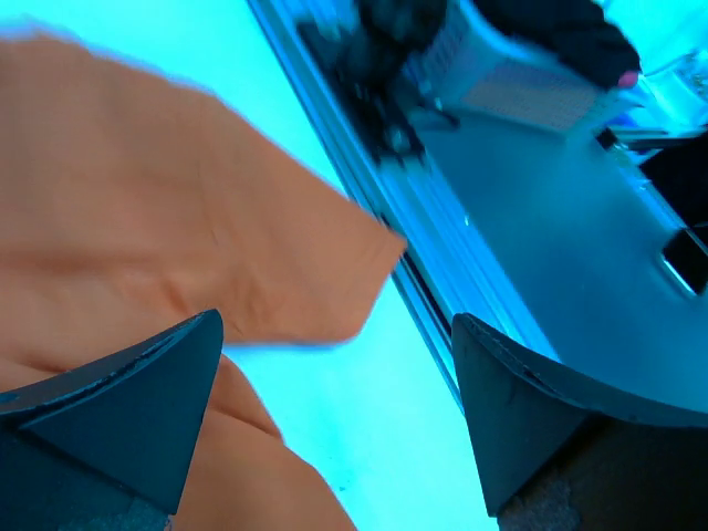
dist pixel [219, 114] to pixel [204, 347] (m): 0.28
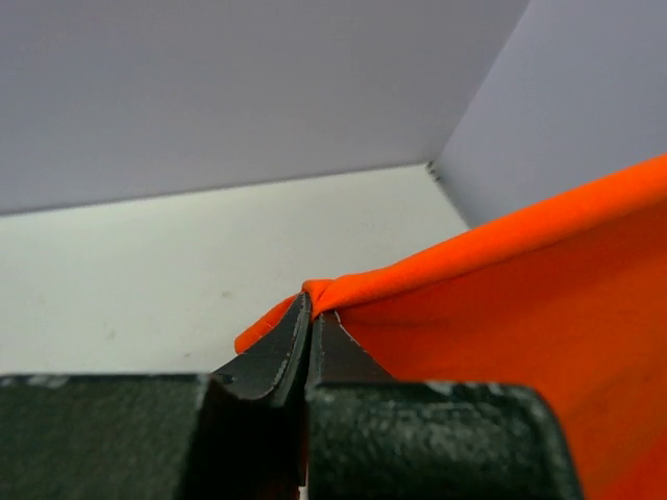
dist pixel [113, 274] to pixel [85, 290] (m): 0.05
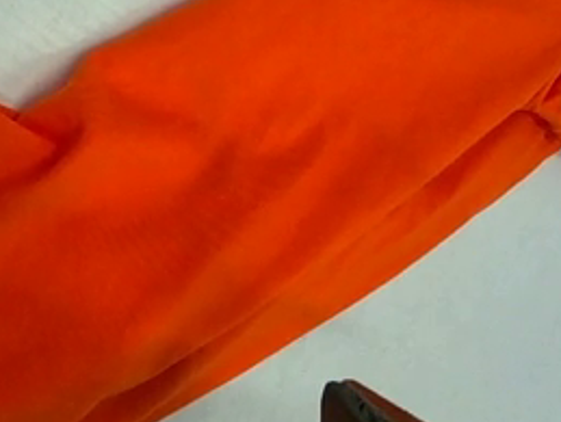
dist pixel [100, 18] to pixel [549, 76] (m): 0.24
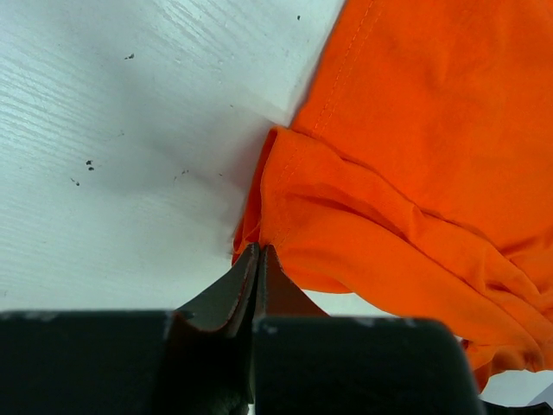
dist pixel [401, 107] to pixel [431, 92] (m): 0.02
